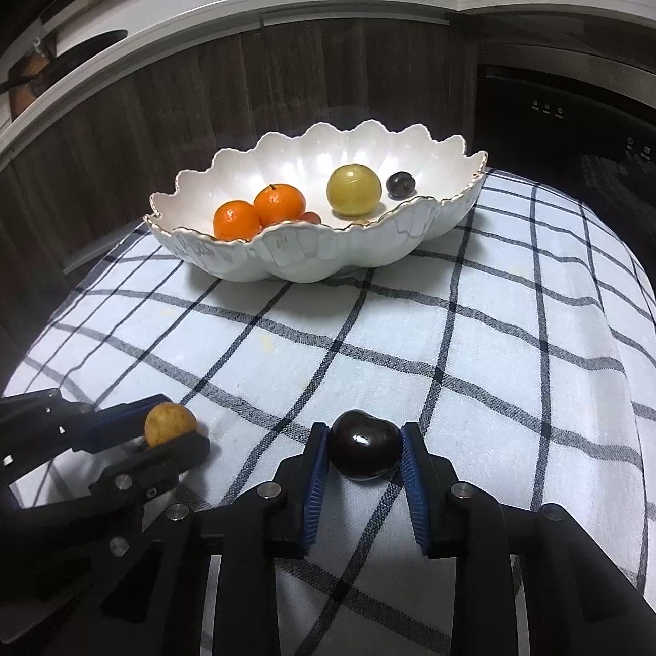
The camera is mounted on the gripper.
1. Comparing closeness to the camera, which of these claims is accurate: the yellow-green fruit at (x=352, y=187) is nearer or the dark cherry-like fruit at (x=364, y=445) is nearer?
The dark cherry-like fruit is nearer.
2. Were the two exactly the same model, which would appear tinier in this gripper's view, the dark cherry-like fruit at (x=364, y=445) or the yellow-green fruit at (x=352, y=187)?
The yellow-green fruit.
